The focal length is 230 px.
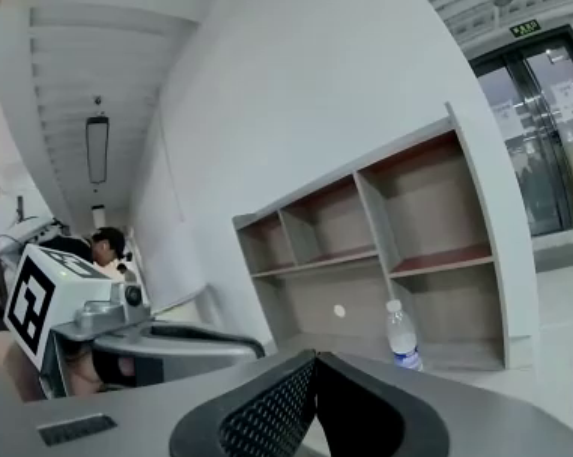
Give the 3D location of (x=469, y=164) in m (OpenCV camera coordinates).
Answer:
(0.341, -0.126, 0.342)

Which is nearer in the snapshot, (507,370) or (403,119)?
(507,370)

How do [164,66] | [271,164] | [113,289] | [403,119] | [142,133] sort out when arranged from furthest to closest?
[142,133] > [164,66] > [271,164] > [403,119] > [113,289]

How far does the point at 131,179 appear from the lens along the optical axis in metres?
3.162

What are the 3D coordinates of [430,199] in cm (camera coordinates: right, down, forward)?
(36.8, -7.9, 51.4)

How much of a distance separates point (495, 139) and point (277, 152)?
28.35 inches

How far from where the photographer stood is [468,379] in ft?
1.163

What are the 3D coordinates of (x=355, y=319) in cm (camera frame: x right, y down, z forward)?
(24.9, 33.5, 77.2)

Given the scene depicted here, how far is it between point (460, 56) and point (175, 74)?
192.0 cm

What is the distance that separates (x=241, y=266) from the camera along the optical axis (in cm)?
123.9

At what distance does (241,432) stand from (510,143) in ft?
11.443

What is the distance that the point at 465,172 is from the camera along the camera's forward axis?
1.448 ft

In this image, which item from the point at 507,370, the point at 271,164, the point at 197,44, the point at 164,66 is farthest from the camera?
the point at 164,66

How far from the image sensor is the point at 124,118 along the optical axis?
2016 millimetres

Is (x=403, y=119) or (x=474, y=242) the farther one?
(x=403, y=119)

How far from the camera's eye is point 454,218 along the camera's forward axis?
0.477 meters

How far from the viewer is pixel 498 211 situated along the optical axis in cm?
39.5

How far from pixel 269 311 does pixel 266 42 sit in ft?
3.791

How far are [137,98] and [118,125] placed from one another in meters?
0.434

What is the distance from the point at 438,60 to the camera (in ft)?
1.391

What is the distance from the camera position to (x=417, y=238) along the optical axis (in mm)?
554

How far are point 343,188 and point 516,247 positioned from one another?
1.658ft

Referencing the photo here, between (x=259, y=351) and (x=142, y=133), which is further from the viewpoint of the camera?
(x=142, y=133)
